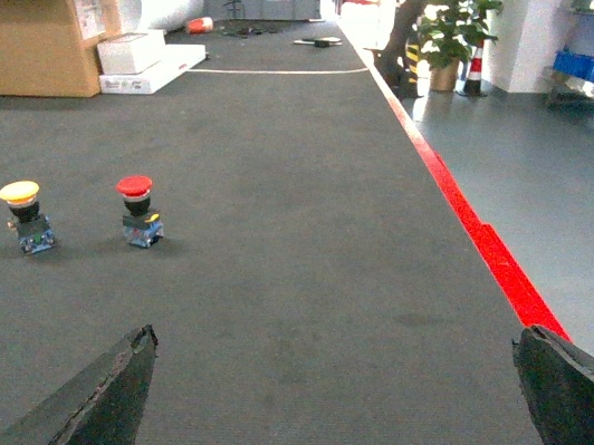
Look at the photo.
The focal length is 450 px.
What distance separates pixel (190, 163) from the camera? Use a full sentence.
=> Looking through the camera, pixel (190, 163) is about 77.7 centimeters away.
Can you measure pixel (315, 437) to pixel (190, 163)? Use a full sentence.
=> The segment joining pixel (315, 437) and pixel (190, 163) has a length of 56.4 centimeters.
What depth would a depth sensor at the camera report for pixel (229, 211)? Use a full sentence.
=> Looking through the camera, pixel (229, 211) is about 61.7 centimeters away.
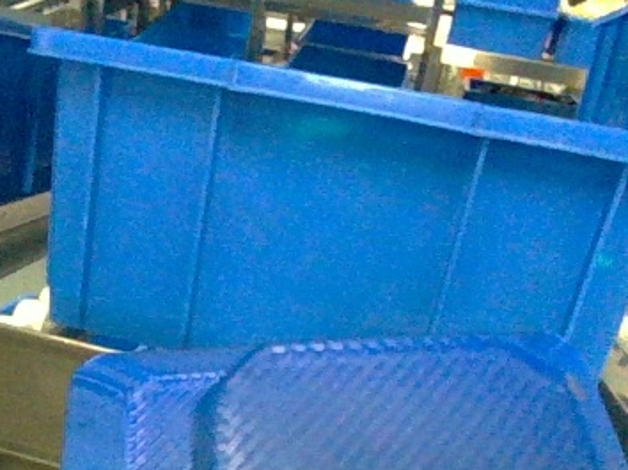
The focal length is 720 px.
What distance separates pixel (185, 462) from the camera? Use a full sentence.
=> Looking through the camera, pixel (185, 462) is about 7.3 centimeters away.
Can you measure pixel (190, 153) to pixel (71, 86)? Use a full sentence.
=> The segment joining pixel (190, 153) and pixel (71, 86) has a length of 7.5 centimeters.
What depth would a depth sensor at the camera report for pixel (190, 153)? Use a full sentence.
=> Looking through the camera, pixel (190, 153) is about 39.1 centimeters away.
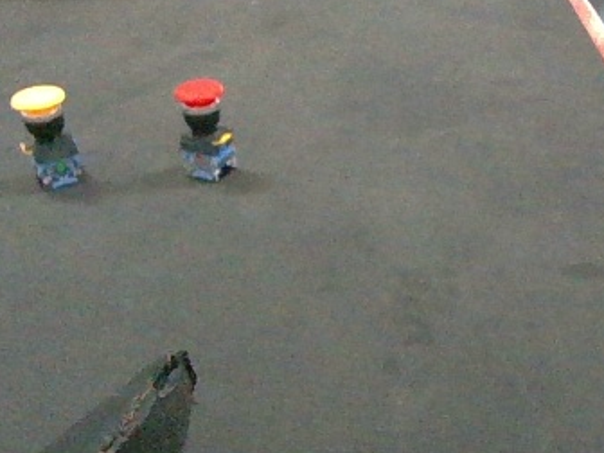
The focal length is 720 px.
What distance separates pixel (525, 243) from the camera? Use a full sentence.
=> Looking through the camera, pixel (525, 243) is about 51.3 centimeters away.
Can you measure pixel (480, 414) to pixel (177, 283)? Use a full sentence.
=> The segment joining pixel (480, 414) and pixel (177, 283) has a length of 22.4 centimeters.
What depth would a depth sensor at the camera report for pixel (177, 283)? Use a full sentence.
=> Looking through the camera, pixel (177, 283) is about 50.2 centimeters away.
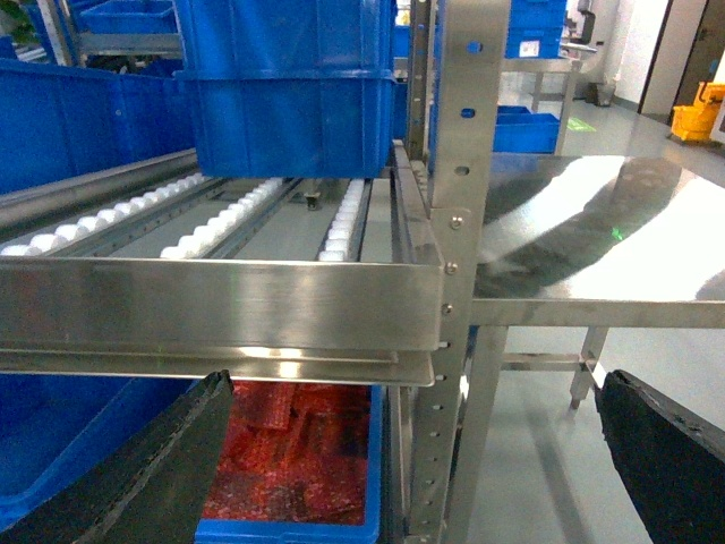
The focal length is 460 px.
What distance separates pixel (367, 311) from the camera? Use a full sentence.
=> Looking through the camera, pixel (367, 311) is about 31.8 centimeters away.
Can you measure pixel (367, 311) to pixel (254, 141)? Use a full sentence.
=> The segment joining pixel (367, 311) and pixel (254, 141) has a length of 54.5 centimeters.
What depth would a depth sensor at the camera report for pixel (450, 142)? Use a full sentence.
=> Looking through the camera, pixel (450, 142) is about 38.7 centimeters away.
